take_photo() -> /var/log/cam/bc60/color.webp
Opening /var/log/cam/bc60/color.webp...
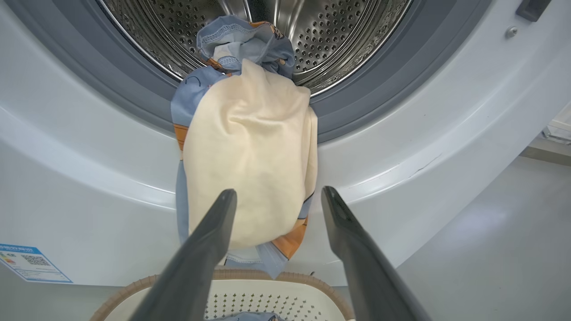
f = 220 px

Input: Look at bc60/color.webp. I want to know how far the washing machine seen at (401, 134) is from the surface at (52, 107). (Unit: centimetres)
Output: 28.7
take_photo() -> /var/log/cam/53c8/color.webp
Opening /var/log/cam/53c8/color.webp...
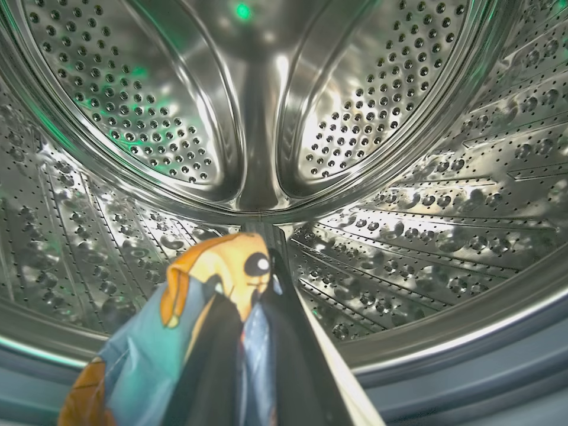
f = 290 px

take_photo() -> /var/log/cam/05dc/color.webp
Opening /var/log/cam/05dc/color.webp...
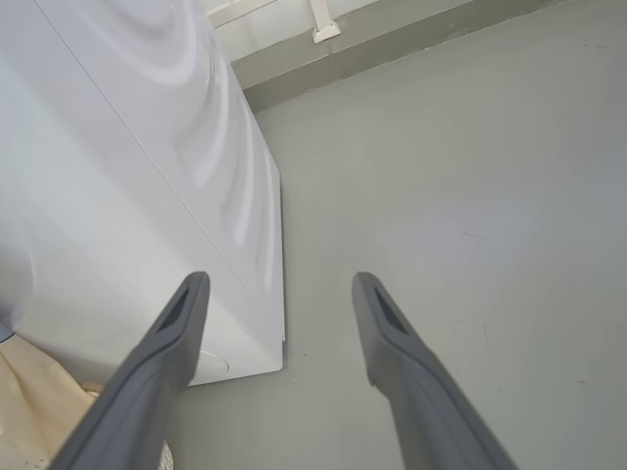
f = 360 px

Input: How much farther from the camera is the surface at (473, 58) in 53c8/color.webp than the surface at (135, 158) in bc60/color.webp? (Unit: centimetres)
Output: 8.8
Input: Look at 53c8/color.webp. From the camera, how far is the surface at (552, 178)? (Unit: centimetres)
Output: 22.1
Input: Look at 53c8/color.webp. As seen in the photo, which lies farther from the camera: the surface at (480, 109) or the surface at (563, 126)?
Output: surface at (480, 109)
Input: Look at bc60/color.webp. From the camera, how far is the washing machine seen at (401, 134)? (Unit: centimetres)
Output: 20.7
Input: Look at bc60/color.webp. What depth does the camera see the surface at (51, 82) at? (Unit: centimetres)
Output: 14.7
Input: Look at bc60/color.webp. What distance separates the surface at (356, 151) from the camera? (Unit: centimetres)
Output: 21.7
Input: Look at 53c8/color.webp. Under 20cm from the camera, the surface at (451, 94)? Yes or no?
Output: no
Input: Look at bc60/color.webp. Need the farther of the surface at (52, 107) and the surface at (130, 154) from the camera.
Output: surface at (130, 154)
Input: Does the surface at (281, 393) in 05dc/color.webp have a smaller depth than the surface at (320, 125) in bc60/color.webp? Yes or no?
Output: no
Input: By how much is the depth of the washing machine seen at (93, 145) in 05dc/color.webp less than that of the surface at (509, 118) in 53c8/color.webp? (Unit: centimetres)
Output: 6.5
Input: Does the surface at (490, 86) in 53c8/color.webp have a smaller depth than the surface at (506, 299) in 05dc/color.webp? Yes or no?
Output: yes
